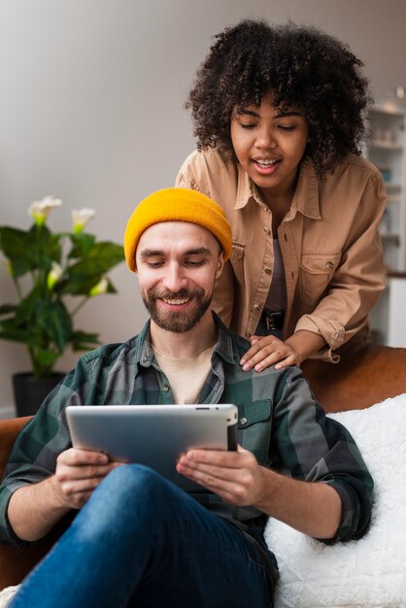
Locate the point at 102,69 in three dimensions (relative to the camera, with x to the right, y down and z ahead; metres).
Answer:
(-0.61, -1.42, 4.93)

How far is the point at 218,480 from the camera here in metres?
1.22

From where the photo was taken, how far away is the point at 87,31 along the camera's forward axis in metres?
4.86

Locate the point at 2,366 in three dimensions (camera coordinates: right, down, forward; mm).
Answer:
(-1146, 358, 4641)

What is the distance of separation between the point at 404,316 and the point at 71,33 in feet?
8.30

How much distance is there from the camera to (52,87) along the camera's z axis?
4.73 meters

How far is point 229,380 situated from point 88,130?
11.7 feet

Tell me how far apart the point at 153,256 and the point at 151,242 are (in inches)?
1.2

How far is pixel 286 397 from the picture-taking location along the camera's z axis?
158 centimetres

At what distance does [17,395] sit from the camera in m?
4.31

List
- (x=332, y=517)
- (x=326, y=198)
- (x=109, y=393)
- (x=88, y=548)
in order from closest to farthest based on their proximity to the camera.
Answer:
(x=88, y=548) → (x=332, y=517) → (x=109, y=393) → (x=326, y=198)

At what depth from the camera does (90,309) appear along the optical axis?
4.98m

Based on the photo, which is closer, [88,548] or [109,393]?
[88,548]

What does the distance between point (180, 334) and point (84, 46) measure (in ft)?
12.0

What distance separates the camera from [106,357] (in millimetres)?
1675

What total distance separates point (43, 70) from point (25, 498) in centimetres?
374

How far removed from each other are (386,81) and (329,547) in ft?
19.5

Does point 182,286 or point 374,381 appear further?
point 374,381

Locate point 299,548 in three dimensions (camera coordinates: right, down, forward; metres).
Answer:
(0.17, 0.44, 1.47)

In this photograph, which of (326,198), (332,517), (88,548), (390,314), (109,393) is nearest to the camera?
(88,548)

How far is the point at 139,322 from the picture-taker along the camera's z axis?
5258 millimetres

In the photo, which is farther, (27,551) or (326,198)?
(326,198)

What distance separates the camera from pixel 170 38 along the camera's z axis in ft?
17.2
